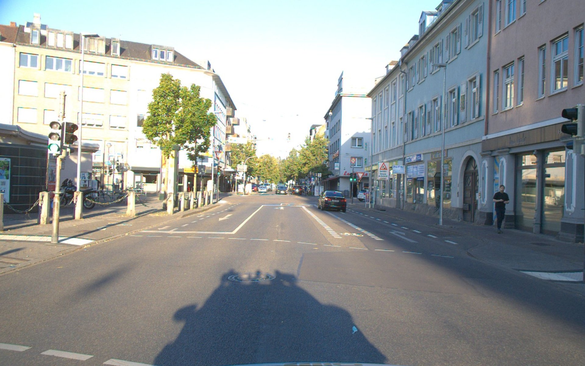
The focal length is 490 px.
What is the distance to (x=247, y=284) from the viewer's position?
7.40m

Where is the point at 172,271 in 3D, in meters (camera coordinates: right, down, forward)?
(-2.21, 1.53, 8.67)

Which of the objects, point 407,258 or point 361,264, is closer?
point 361,264

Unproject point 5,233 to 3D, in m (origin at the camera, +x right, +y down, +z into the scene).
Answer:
(-8.14, 1.42, 13.72)

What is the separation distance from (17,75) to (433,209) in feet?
172

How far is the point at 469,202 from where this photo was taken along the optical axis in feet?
84.1

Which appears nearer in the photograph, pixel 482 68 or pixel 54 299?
pixel 54 299

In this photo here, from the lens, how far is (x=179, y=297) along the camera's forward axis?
260 inches

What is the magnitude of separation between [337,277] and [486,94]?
18.0m

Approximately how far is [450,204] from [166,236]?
17.7 m

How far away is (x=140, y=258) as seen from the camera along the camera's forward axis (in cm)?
1020

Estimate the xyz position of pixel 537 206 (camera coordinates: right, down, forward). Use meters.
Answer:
(9.05, 0.95, 18.54)

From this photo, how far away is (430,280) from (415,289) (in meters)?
0.96

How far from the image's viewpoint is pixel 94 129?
205 feet

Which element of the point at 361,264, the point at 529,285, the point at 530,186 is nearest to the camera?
the point at 529,285

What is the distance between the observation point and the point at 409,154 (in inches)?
1442

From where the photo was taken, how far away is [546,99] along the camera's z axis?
704 inches

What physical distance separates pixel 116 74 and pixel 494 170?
54.1 meters

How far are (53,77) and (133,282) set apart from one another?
200 feet

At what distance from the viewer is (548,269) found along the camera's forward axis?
1042 centimetres

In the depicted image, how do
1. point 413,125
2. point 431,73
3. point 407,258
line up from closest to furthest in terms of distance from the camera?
point 407,258 → point 431,73 → point 413,125

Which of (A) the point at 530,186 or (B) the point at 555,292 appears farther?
(A) the point at 530,186

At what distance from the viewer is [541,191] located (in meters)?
18.5
